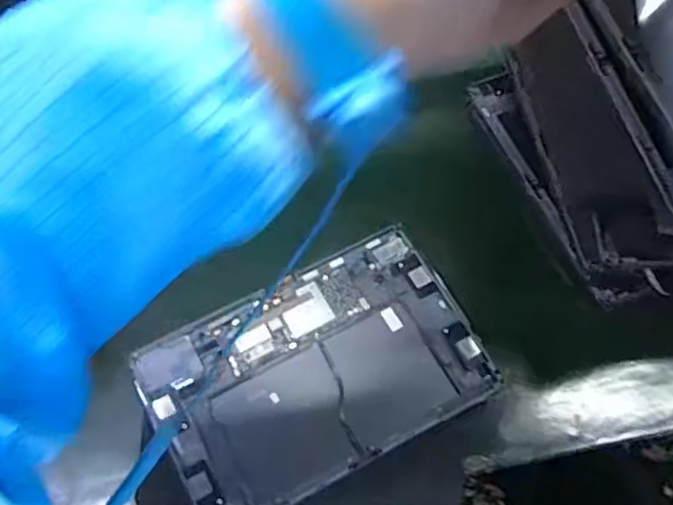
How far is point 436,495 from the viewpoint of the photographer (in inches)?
18.66

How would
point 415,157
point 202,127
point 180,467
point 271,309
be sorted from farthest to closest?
point 415,157
point 271,309
point 180,467
point 202,127

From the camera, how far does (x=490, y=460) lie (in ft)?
1.61

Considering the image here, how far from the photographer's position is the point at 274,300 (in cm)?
52.3

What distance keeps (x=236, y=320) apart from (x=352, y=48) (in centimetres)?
36.8

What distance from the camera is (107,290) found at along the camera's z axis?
20.1cm

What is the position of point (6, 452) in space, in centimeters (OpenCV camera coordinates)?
(-12.6, 7.6, 22.8)

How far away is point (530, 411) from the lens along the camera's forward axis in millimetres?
520

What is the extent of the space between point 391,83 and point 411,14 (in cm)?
2.0

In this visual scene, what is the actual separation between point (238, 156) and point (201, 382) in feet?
1.15

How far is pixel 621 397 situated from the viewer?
508 millimetres

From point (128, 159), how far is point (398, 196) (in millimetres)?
538

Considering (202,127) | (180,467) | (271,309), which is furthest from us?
(271,309)

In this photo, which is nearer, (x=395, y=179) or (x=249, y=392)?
(x=249, y=392)

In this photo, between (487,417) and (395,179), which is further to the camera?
(395,179)

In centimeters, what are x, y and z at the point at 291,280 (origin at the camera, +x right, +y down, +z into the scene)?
(-3.9, 2.4, 52.7)

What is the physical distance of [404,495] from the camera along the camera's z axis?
472 millimetres

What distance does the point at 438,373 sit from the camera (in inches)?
19.63

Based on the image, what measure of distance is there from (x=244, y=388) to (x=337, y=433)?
8.2cm

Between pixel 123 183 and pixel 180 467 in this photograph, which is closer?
pixel 123 183

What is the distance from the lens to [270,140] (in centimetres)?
18.3

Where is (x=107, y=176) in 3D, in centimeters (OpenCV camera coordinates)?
(-6.6, -2.1, 17.7)
